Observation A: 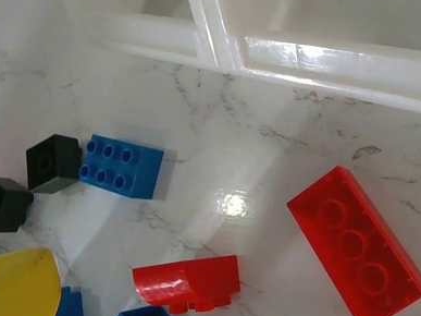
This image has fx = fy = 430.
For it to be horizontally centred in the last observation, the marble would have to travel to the right.
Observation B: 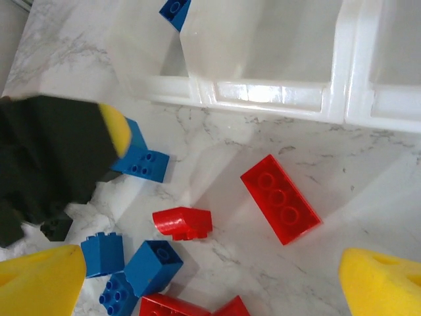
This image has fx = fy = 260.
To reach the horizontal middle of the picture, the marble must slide left.
